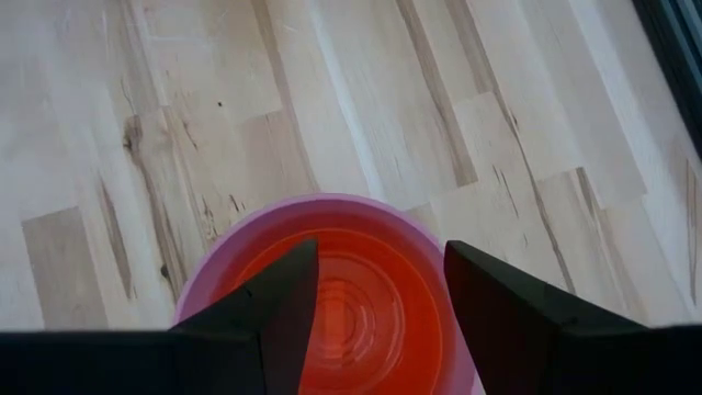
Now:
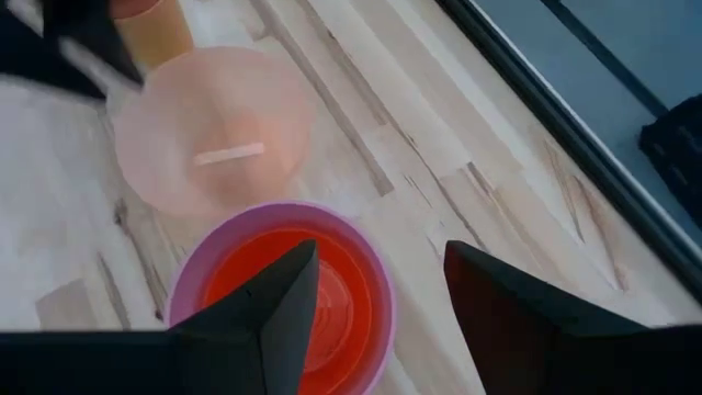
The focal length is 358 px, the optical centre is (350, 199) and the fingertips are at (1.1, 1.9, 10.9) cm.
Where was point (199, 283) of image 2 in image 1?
[221, 275]
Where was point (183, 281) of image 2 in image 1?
[206, 271]
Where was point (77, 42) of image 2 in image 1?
out of view
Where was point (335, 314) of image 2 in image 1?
[380, 327]
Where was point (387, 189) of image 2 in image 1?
[469, 179]
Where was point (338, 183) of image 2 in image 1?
[407, 157]
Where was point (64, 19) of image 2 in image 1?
out of view
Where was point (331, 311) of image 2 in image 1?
[377, 322]
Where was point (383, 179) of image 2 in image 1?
[467, 166]
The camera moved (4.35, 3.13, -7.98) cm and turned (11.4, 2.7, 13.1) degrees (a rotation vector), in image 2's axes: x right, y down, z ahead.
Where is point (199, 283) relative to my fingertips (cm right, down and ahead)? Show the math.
In image 1: (221, 275)
Lens distortion: small
With the camera's turn undone = (221, 275) rotated by (-11.4, -2.7, -13.1) degrees = (222, 388)
Disparity in y = 388 − 283 = 105 px
Pixels from centre = 388 − 199 = 189 px
Depth = (focal length × move down − pixels from centre × move ahead) ÷ disparity = (358 × 3.13 − 189 × (-7.98)) ÷ 105 = (1120.54 − (-1508.22)) ÷ 105 = 2628.76 ÷ 105 = 25.0 cm
Right of the camera ≈ -10.7 cm
Down from the camera ≈ 5.9 cm
From the fingertips = (right, down, depth) − fingertips = (-10.7, 5.9, 25.0) − (1.1, 1.9, 10.9) = (-11.8, 4.0, 14.1) cm
Would the fingertips close on that exact spot? no
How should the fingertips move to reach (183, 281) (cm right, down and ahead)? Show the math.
In image 1: (206, 271)
Lens distortion: small
With the camera's turn undone = (206, 271) rotated by (-11.4, -2.7, -13.1) degrees = (205, 388)
Disparity in y = 388 − 281 = 107 px
Pixels from centre = 388 − 199 = 189 px
Depth = (focal length × move down − pixels from centre × move ahead) ÷ disparity = (358 × 3.13 − 189 × (-7.98)) ÷ 107 = (1120.54 − (-1508.22)) ÷ 107 = 2628.76 ÷ 107 = 24.6 cm
Right of the camera = (x − centre x) × depth ÷ focal length = (183 − 350) × 24.6 ÷ 358 = -11.5 cm
Down from the camera = (y − centre y) × depth ÷ focal length = (281 − 199) × 24.6 ÷ 358 = 5.6 cm
From the fingertips = (right, down, depth) − fingertips = (-11.5, 5.6, 24.6) − (1.1, 1.9, 10.9) = (-12.6, 3.7, 13.7) cm
Would the fingertips close on that exact spot? no
